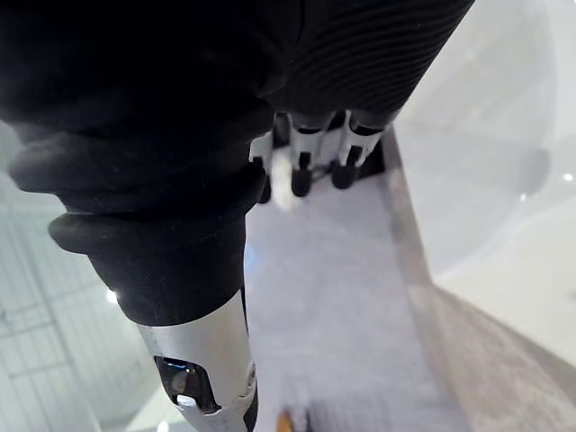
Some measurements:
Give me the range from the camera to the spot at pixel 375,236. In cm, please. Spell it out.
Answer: forty-one centimetres
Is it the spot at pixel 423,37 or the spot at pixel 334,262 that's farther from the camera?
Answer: the spot at pixel 334,262
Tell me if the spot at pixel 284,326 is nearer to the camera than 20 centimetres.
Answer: no
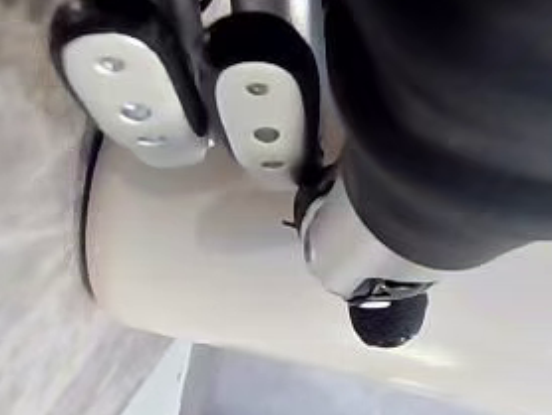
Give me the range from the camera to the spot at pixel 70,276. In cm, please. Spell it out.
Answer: seventeen centimetres
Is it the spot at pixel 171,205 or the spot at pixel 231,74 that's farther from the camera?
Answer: the spot at pixel 171,205
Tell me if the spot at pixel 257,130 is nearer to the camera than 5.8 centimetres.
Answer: no
